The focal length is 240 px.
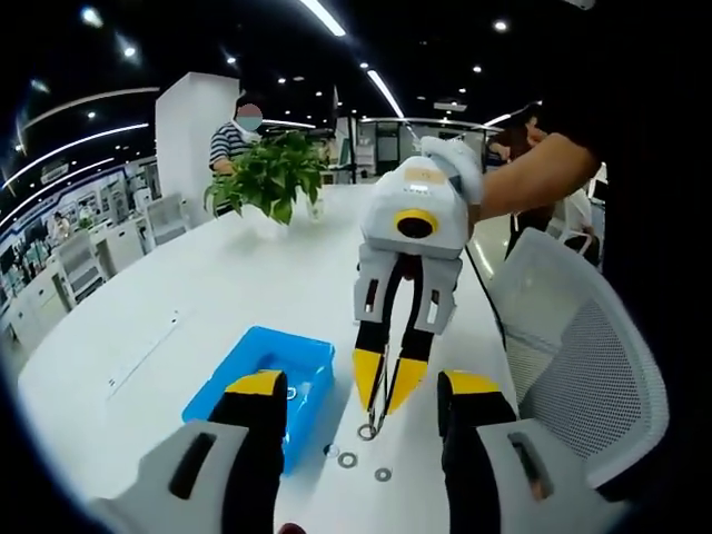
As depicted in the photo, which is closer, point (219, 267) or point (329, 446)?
point (329, 446)

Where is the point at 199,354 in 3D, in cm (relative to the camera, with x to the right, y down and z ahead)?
(-25.7, 13.8, 29.2)

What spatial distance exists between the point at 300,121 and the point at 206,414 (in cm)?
601.6

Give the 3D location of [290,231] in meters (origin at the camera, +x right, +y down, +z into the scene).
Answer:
(-0.243, -0.126, 0.786)

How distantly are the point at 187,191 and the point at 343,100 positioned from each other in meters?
3.960

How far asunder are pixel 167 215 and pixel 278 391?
2778 millimetres

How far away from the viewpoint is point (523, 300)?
0.334 metres

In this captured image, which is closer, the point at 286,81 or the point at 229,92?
the point at 229,92

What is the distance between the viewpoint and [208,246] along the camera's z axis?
70.9 centimetres

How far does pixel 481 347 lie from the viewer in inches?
12.05

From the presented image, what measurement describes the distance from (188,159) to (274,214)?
113.68 inches

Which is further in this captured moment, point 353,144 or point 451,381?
point 353,144

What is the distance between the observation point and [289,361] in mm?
290

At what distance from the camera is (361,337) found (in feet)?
0.548

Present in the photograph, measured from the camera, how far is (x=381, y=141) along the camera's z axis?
5648 mm

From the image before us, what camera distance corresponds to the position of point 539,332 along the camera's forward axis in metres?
0.272

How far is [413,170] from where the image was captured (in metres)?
0.136

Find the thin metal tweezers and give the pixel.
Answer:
(377, 411)
